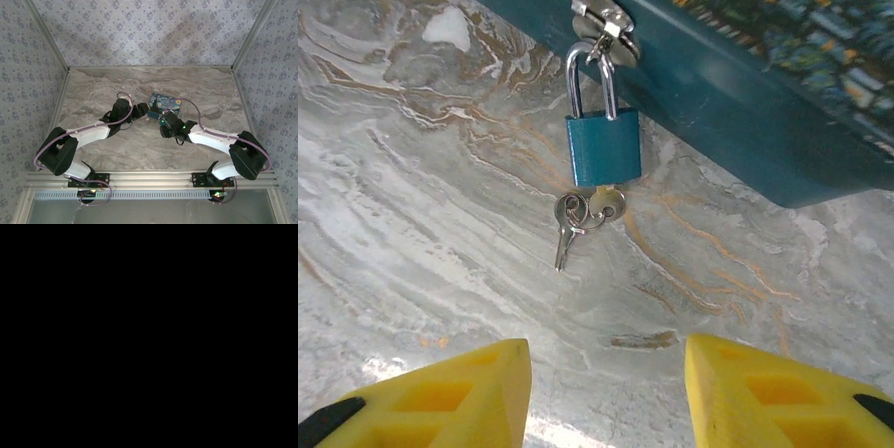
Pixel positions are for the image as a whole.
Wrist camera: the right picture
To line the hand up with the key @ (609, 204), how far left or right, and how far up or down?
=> right: 0.002 m and up: 0.009 m
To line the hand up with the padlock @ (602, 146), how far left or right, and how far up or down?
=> left: 0.001 m and up: 0.034 m
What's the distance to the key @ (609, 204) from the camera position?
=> 0.150 m
